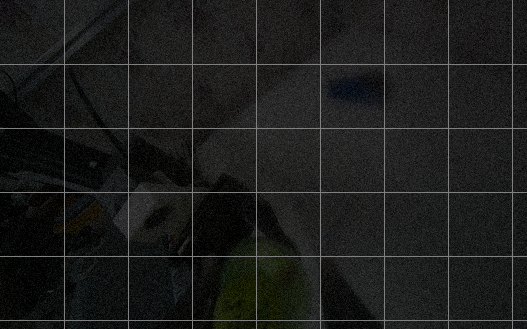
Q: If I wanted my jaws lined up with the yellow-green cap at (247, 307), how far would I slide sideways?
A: left: 0.8 centimetres
